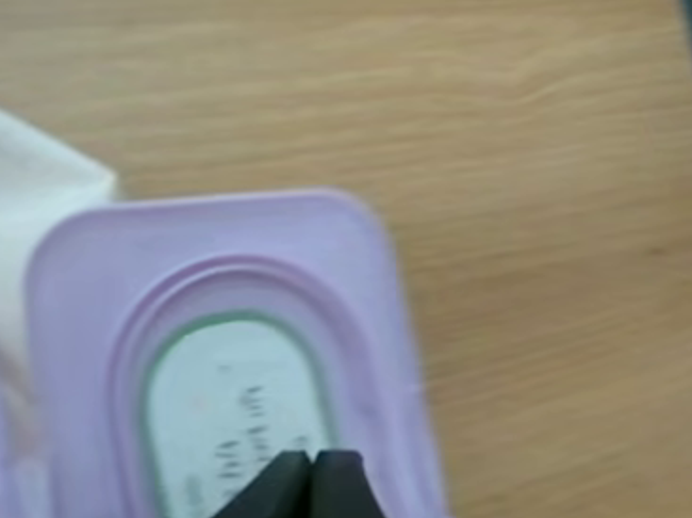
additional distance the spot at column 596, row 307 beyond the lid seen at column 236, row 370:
11.0 centimeters.
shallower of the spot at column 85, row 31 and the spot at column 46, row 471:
The spot at column 46, row 471.
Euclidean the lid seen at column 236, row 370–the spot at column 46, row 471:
3.3 centimeters.
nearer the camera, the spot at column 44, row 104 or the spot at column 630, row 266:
The spot at column 44, row 104.
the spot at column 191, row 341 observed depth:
12.5 centimeters.
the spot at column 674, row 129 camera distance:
26.4 centimeters.
